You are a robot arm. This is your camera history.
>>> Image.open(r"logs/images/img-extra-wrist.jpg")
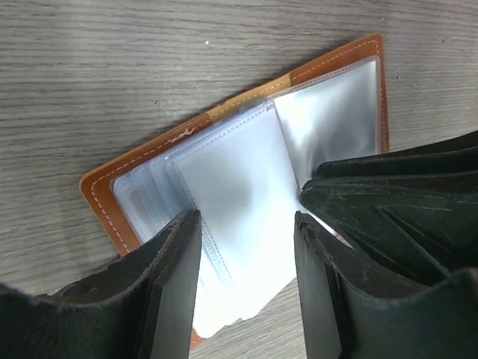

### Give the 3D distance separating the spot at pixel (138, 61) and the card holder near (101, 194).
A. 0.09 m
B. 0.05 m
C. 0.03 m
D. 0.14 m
B.

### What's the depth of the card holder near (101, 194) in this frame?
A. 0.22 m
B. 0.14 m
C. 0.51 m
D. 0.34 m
B.

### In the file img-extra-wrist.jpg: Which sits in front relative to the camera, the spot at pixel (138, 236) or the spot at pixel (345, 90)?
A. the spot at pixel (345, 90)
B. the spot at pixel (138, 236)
B.

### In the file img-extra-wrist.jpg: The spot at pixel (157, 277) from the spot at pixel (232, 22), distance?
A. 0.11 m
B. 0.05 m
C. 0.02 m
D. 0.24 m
A.

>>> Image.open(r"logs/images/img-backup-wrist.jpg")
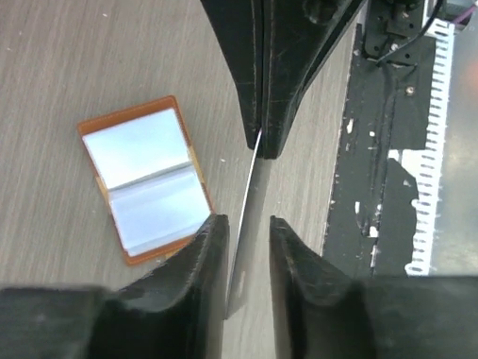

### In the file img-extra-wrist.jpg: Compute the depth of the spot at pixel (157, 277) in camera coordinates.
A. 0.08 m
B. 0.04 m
A.

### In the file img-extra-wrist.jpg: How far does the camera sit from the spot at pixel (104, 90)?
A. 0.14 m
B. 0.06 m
A.

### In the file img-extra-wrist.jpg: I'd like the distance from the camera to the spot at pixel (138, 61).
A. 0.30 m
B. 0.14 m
B.

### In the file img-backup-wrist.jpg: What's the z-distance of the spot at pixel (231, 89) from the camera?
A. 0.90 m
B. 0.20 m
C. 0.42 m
C.

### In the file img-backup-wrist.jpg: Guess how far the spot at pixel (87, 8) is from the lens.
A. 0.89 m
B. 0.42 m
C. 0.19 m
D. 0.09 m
B.

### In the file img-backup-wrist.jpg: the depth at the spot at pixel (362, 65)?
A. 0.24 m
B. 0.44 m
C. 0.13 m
B.

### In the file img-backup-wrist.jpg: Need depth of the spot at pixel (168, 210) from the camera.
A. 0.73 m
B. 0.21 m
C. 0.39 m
C.

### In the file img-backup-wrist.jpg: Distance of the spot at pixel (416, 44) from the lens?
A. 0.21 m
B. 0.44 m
B.

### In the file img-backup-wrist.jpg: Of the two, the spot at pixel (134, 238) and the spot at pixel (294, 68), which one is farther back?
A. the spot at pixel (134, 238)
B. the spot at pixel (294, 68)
A.

